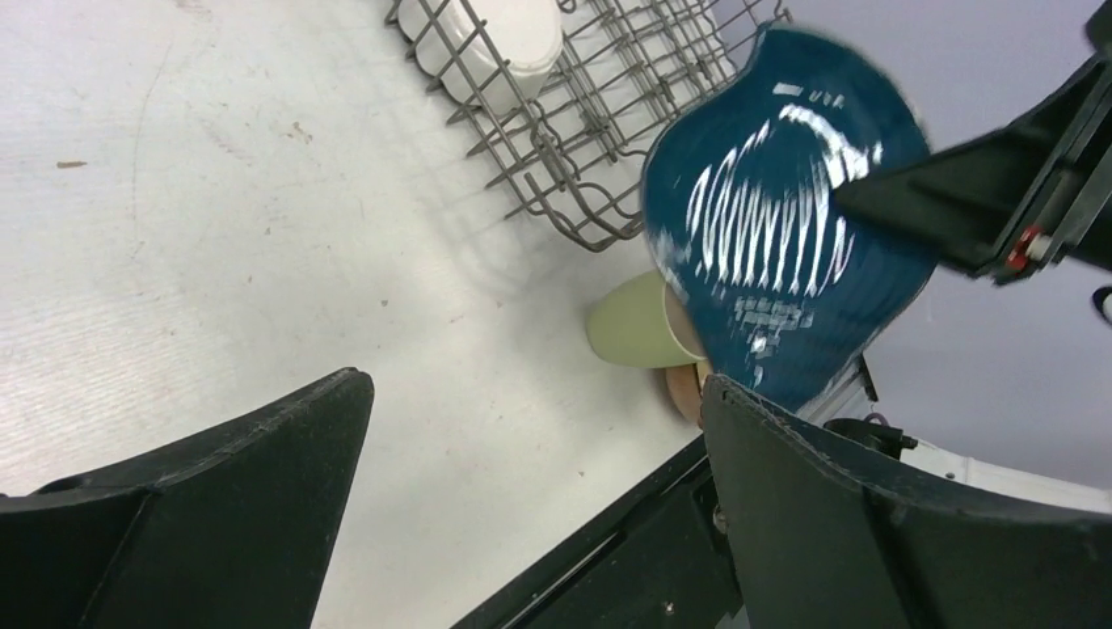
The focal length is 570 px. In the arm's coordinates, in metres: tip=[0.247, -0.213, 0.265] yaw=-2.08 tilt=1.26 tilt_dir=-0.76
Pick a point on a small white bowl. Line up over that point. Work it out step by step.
Small white bowl: at (512, 33)
Where the gripper would land: (290, 439)
Error right in the picture ≈ 0.104 m
Error up in the picture ≈ 0.312 m
Picture right, in the arm's axes = (cos(yaw), sin(yaw)) = (cos(-2.08), sin(-2.08)) = (-0.487, -0.873)
Picture up, in the arm's axes = (-sin(yaw), cos(yaw)) = (0.873, -0.487)
Move = error right × picture right + error up × picture up = 0.104 × (-0.487, -0.873) + 0.312 × (0.873, -0.487) = (0.222, -0.243) m
Goal = tip + move = (0.247, -0.213) + (0.222, -0.243) = (0.469, -0.456) m
Length of the move = √(0.222² + (-0.243)²) = 0.329 m
Lined up before moving (within 0.02 m)? 0.329 ≥ 0.02, so no
